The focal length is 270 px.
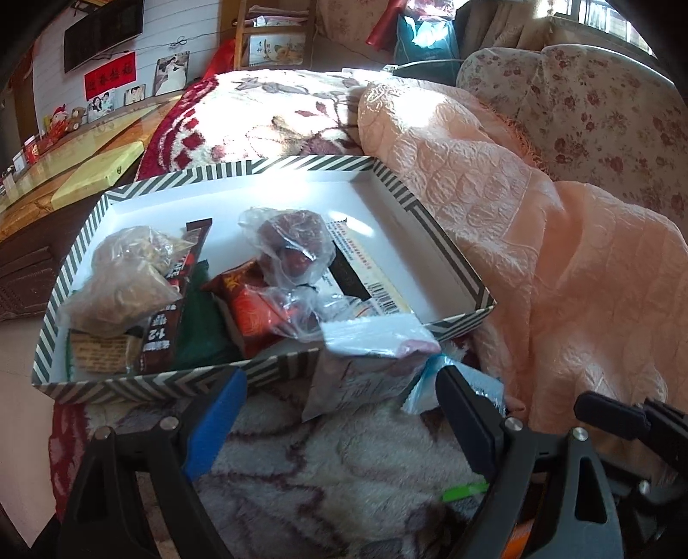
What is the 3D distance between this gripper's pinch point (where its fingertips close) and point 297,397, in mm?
36

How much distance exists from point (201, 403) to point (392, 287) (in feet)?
0.44

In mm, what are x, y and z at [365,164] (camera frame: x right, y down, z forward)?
(29, -153, 282)

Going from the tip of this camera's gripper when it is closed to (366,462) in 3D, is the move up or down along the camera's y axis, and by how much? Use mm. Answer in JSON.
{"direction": "down", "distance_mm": 57}

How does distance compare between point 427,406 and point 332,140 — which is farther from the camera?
point 332,140

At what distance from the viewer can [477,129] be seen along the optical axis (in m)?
0.27

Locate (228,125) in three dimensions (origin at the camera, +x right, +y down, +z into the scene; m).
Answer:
(-0.145, -0.221, 0.269)

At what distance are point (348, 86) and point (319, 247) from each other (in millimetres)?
394

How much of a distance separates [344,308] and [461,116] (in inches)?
12.28

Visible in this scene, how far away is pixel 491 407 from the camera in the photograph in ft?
0.24

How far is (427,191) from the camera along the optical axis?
0.26 metres

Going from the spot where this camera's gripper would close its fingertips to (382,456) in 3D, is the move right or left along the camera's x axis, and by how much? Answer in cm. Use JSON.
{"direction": "right", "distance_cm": 2.4}

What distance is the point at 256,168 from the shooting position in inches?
9.75

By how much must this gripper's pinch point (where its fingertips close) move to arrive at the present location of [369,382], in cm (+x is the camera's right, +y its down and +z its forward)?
(1.3, 0.4, -1.8)

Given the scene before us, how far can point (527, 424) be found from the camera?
0.14 m

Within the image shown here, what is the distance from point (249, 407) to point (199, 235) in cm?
14.0

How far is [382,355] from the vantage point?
0.09m

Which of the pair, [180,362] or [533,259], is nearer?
[180,362]

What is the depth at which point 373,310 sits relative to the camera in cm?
15.8

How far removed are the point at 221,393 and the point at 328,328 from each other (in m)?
0.05

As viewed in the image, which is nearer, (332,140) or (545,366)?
(545,366)

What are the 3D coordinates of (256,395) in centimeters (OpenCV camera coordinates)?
(-4.8, 5.7, 13.9)

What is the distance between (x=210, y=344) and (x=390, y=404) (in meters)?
0.11

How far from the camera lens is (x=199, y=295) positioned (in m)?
0.16

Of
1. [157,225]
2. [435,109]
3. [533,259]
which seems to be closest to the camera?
[533,259]

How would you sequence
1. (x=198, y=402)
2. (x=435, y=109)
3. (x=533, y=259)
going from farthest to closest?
(x=435, y=109) → (x=533, y=259) → (x=198, y=402)

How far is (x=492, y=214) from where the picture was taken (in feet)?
0.72
